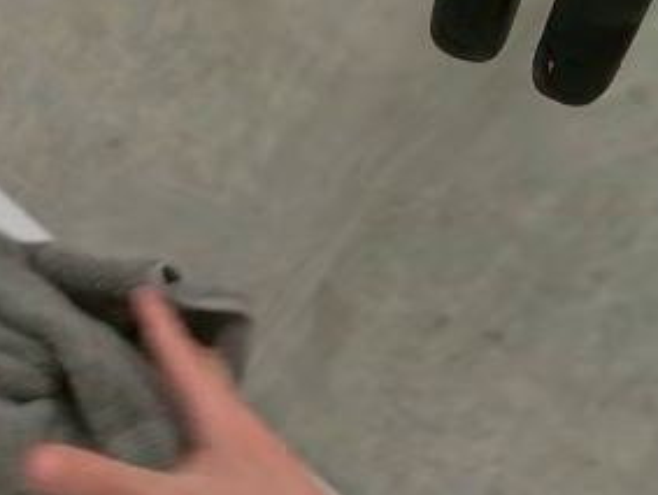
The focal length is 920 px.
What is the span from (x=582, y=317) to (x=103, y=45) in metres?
0.445

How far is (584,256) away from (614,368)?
7.8 cm

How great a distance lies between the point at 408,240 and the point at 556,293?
11.1 cm

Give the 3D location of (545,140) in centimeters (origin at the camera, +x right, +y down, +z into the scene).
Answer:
(14.7, -7.3, 66.1)

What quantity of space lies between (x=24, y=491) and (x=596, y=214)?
0.434 m

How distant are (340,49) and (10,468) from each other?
440mm

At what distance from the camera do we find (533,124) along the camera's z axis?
0.663 metres

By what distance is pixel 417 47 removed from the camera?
0.690m

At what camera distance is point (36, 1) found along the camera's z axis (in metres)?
0.801

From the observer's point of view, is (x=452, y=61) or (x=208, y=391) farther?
(x=452, y=61)

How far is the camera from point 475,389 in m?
0.675

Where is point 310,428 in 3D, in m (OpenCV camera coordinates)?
(-0.016, 0.141, 0.714)

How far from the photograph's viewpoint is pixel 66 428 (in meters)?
0.448

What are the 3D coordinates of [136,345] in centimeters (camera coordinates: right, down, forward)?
(-10.6, 5.4, 49.5)

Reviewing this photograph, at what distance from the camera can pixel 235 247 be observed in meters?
0.737

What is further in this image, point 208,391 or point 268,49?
point 268,49

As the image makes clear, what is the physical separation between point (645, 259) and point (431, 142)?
16.5 cm

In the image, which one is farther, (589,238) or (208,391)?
(589,238)

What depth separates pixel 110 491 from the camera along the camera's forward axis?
340mm

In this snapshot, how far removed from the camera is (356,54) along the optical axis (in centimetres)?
70.5

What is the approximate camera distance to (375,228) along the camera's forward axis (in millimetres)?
699
